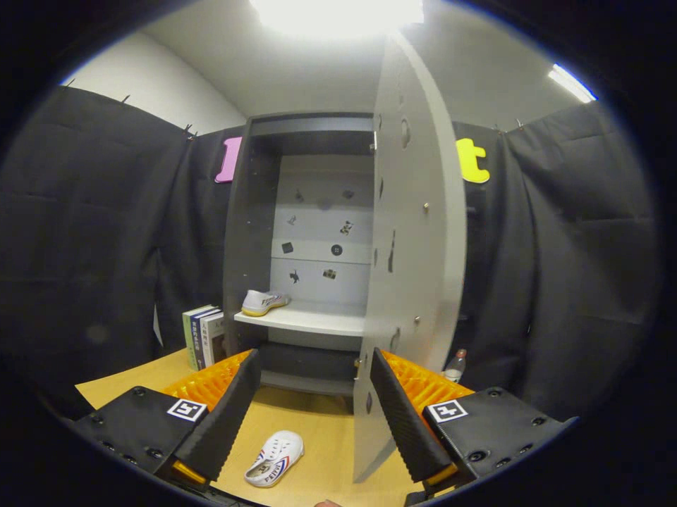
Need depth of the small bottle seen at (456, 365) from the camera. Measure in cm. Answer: around 57.7 cm
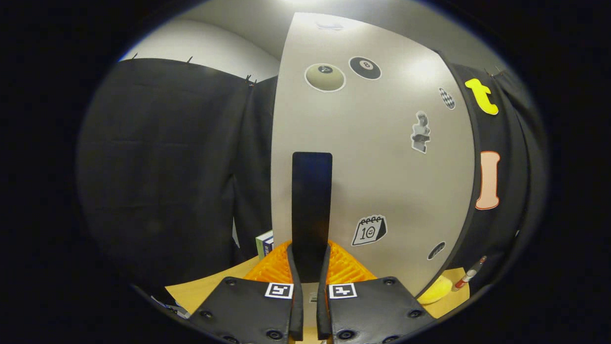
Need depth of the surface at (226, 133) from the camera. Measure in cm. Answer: around 96.3 cm
